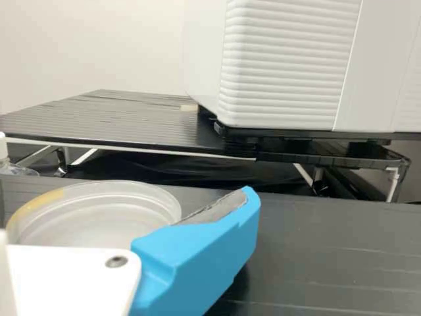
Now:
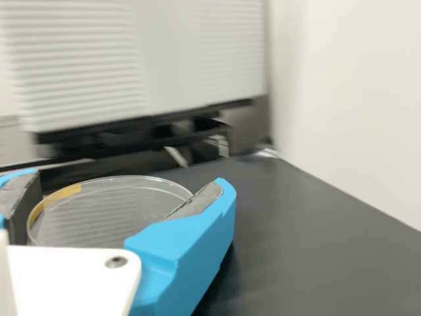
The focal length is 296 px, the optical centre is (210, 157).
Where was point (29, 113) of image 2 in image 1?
[230, 107]
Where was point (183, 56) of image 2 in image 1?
[390, 75]
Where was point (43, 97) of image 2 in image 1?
[246, 95]
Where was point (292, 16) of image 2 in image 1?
out of view
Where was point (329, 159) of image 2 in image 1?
out of view
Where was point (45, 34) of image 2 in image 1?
[269, 34]
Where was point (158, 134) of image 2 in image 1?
[323, 150]
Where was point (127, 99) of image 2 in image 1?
[318, 110]
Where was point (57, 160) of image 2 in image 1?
[224, 153]
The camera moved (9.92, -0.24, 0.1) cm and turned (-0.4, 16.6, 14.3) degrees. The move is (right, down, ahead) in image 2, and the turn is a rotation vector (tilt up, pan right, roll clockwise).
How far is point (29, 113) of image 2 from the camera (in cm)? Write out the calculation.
Same point in image 1: (230, 107)
Lens distortion: small
With the camera's turn undone = (230, 107) rotated by (0.4, -16.6, -14.3) degrees = (130, 111)
Parallax in x = 130 - 29 = 101 px
Pixels from centre = 130 - 210 = -80 px
Depth = (focal length * move right - pixels from centre * move ahead) / parallax = (296 * 9.92 - (-80) * 0.1) / 101 = (2936.32 - (-8)) / 101 = 2944.32 / 101 = 29.2 cm
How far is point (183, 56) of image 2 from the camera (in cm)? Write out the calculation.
Same point in image 1: (390, 75)
Lens distortion: small
With the camera's turn undone = (390, 75) rotated by (0.4, -16.6, -14.3) degrees = (266, 54)
Parallax in x = 266 - 183 = 83 px
Pixels from centre = 266 - 210 = 56 px
Depth = (focal length * move right - pixels from centre * move ahead) / parallax = (296 * 9.92 - 56 * 0.1) / 83 = (2936.32 - 5.6) / 83 = 2930.72 / 83 = 35.3 cm
